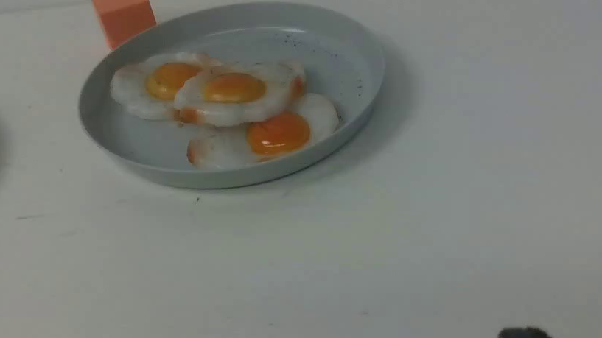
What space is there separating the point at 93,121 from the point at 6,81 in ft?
0.380

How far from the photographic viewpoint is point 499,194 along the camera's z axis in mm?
338

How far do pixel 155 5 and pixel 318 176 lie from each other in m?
0.266

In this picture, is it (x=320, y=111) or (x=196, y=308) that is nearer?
(x=196, y=308)

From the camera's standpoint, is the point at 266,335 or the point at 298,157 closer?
the point at 266,335

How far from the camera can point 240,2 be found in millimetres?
491

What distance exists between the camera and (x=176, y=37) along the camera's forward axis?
1.582 feet

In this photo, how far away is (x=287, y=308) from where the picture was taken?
30.0 centimetres

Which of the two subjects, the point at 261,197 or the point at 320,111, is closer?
the point at 261,197

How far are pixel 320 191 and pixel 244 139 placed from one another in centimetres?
6.0

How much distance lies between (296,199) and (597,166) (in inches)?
6.22

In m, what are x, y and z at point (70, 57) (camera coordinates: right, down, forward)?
(-0.167, -0.080, 0.501)

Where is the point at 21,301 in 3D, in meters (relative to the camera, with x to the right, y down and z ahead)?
(-0.134, 0.064, 0.323)

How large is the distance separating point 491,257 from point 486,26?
21.6cm

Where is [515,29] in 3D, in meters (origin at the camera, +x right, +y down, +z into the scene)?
(0.145, -0.094, 0.456)

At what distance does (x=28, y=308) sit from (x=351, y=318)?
6.06 inches

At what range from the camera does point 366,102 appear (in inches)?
15.97

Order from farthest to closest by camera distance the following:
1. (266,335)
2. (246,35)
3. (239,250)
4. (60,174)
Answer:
(246,35)
(60,174)
(239,250)
(266,335)

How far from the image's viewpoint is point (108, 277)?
329 mm

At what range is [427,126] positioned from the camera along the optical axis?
1.274 feet

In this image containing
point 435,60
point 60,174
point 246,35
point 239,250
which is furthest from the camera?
point 246,35

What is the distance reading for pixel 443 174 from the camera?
0.355 metres

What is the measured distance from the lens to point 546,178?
1.125 feet
